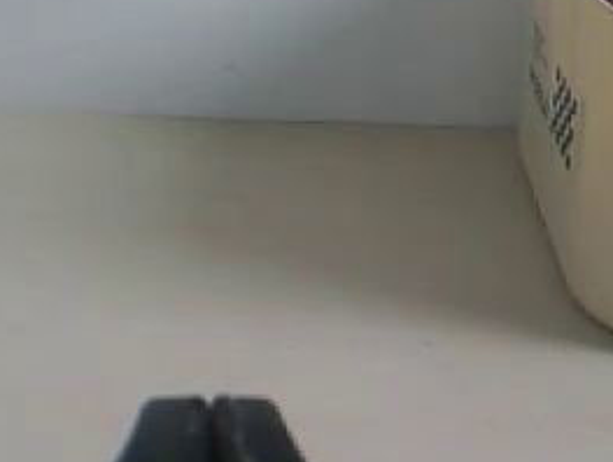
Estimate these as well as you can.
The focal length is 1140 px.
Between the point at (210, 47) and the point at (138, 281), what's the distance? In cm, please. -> ~18.3 cm
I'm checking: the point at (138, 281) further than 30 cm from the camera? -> Yes
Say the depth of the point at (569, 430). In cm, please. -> About 45.0 cm from the camera.
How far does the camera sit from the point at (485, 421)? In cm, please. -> Estimated at 45.2 cm.
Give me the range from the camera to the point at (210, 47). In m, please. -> Close to 0.648 m.
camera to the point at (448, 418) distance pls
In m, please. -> Its depth is about 0.450 m.
